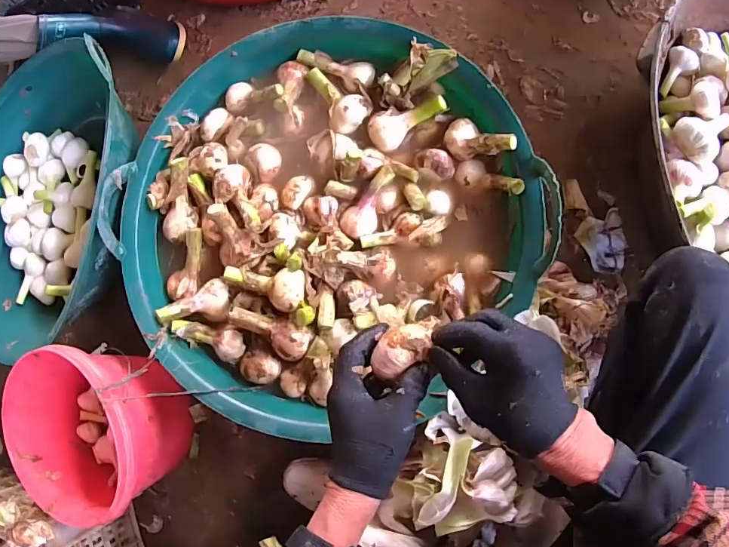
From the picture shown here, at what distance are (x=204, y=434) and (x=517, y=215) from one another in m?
0.58

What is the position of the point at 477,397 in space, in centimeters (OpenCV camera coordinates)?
(8.0, 8.8, 31.5)

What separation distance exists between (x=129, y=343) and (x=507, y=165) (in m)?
0.74

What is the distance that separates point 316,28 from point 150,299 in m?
0.43

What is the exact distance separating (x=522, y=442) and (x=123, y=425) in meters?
0.46

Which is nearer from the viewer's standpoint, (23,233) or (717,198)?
(717,198)

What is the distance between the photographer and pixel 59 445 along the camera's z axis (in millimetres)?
593

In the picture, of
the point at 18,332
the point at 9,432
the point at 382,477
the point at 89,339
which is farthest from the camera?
the point at 89,339

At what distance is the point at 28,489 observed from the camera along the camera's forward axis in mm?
497

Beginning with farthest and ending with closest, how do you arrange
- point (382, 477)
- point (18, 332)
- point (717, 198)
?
point (18, 332) → point (717, 198) → point (382, 477)

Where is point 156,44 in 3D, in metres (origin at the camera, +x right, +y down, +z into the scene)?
(-0.397, -0.425, 0.730)

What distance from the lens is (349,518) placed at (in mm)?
306

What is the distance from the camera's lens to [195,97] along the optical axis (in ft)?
2.02

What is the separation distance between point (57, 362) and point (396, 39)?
69.4 centimetres

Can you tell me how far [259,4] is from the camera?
0.78 m

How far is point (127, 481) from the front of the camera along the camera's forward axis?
19.28 inches

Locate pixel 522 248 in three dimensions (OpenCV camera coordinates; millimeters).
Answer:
(183, -29, 517)

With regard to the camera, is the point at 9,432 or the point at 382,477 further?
the point at 9,432

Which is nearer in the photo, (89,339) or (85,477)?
(85,477)

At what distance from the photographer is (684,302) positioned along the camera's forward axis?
34.8 centimetres

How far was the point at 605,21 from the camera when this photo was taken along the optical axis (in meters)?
0.69

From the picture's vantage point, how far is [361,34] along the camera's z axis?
56.1cm

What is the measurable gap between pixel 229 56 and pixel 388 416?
0.54m
